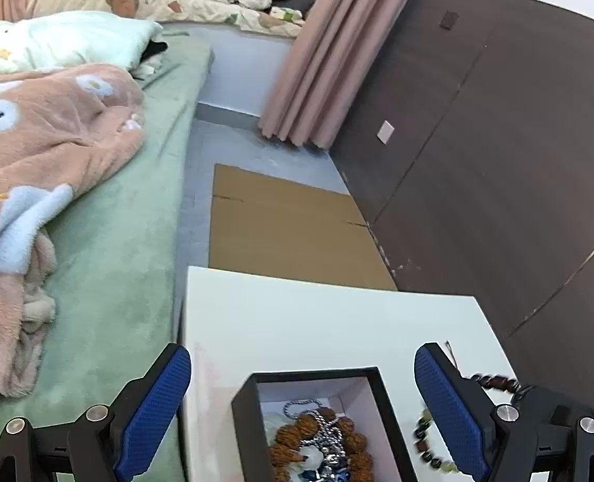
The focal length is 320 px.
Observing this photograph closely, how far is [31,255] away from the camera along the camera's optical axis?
7.96 inches

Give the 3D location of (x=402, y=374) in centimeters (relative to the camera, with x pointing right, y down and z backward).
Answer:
(11.4, 14.2, -31.2)

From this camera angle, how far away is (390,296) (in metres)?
0.400

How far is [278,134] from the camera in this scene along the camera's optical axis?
162.4 centimetres

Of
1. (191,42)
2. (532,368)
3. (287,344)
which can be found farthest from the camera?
(191,42)

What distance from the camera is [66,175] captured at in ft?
0.915

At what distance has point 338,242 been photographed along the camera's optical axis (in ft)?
4.090

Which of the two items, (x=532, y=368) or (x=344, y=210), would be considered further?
(x=344, y=210)

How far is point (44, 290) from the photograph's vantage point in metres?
0.220

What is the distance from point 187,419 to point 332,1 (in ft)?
5.140

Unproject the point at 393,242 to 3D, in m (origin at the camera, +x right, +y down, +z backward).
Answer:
(0.381, 0.004, -1.236)

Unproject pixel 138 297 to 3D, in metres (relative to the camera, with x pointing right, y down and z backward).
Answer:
(-0.145, 0.050, -0.265)

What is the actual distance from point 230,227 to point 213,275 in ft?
2.568

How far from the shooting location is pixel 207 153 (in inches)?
54.38

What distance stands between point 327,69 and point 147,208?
1.350 m

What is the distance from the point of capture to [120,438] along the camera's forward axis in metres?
0.059

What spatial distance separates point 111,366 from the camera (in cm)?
20.7

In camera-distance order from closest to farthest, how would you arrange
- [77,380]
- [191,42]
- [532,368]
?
[77,380], [532,368], [191,42]

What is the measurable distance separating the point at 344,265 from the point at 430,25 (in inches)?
45.48

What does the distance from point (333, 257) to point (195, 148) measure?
80.1 cm

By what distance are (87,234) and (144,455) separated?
0.293 m

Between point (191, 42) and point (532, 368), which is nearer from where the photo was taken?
point (532, 368)

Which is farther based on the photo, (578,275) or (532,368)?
(532,368)
